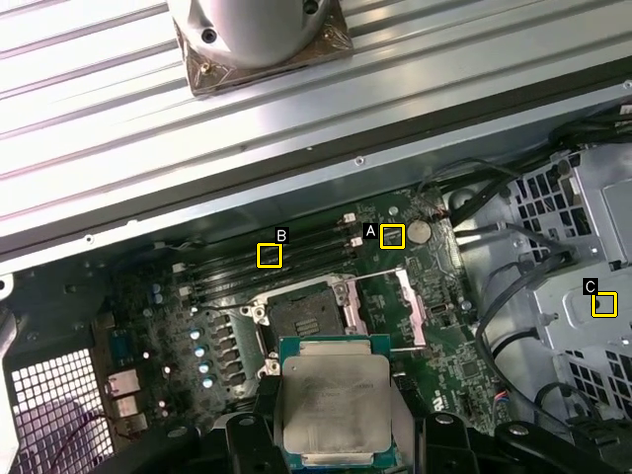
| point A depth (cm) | 34 |
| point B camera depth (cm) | 34 |
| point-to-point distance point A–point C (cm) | 15 |
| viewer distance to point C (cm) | 25 |
